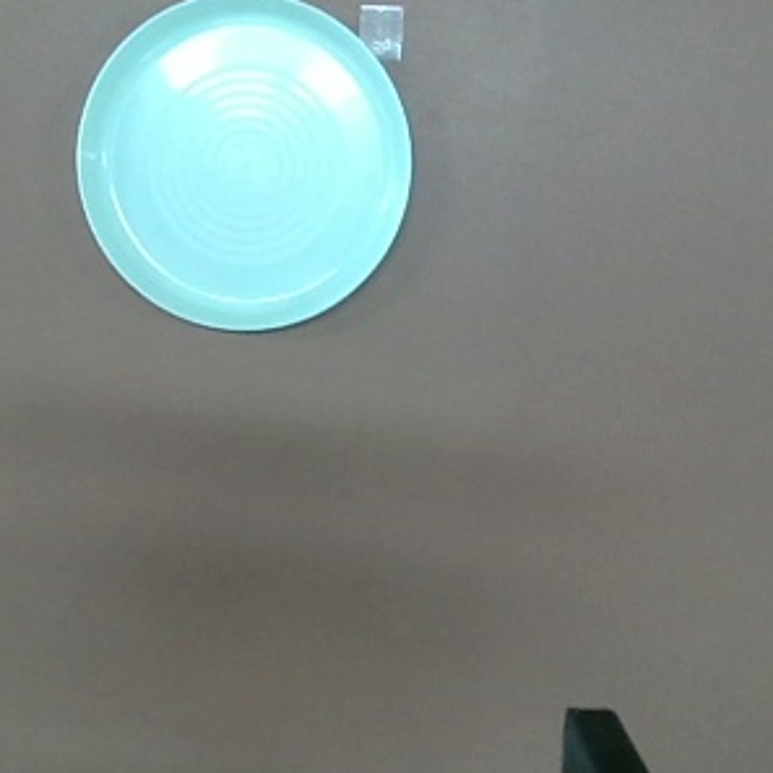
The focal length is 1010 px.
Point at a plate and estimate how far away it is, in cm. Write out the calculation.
Position in the image: (240, 141)
Opposite edges: (79, 160), (409, 160)
Apparent span = 409 - 79 = 330 px
Real span ≈ 18.3 cm
Depth = focal length * real span / apparent span = 1010 * 18.3 / 330 = 56.0 cm
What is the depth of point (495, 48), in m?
0.56
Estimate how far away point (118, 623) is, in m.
0.61
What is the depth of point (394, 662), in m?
0.61
